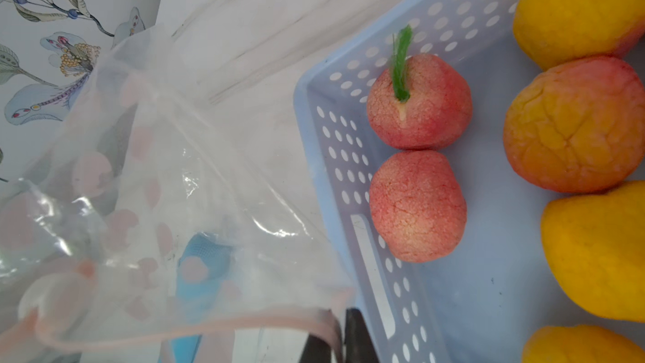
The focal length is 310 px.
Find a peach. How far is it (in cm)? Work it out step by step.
Location: (417, 206)
Opposite edges: (373, 223), (460, 189)
Size in pixels = √((460 − 373)² + (223 − 189)²) = 93 px
True size ≈ 5.4 cm
Distance from the camera = focal length × true size / size in pixels = 310 × 5.4 / 93 = 18.0 cm
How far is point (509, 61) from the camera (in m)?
0.210
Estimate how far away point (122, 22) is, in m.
0.516
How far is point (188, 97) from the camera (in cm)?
41.4
